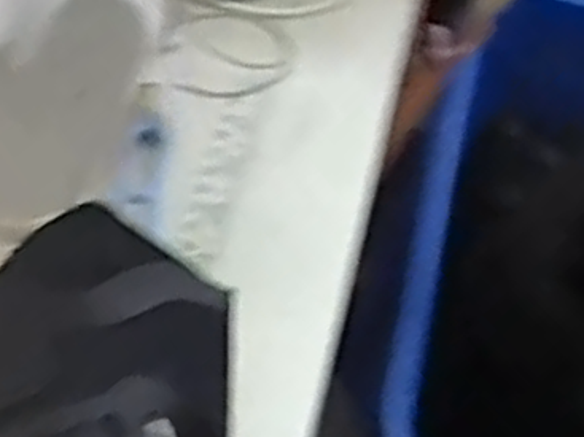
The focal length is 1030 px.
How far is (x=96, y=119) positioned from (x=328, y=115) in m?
0.135

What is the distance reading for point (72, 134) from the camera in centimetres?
36.0

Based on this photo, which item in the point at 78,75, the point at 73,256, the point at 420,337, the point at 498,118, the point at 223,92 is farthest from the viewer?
the point at 498,118

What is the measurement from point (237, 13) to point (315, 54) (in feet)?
0.142

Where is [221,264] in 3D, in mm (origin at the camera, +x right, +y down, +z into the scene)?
(-29, 19, 420)

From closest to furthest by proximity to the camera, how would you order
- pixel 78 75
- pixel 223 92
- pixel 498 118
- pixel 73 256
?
pixel 73 256, pixel 78 75, pixel 223 92, pixel 498 118

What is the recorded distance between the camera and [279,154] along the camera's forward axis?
1.488 feet

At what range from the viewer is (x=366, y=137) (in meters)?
0.464

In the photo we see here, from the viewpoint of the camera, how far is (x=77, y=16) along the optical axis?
1.187 feet

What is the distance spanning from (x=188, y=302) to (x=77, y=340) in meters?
0.046

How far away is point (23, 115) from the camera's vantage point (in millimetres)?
354

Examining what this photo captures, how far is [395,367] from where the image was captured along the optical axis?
0.590m

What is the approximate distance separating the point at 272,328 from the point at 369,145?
10.1 centimetres

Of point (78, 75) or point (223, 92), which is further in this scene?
point (223, 92)

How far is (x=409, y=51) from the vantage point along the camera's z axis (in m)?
0.502

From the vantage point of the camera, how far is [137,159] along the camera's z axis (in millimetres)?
437

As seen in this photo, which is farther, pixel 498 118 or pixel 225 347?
pixel 498 118

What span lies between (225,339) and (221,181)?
11.5cm

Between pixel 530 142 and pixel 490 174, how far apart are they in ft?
0.122

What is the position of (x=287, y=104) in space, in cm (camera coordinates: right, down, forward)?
(-0.2, -5.2, 46.8)

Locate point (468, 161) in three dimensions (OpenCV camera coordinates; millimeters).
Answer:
(112, -37, 669)

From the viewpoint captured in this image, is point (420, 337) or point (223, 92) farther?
point (420, 337)

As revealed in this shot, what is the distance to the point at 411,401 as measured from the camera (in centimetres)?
59.0
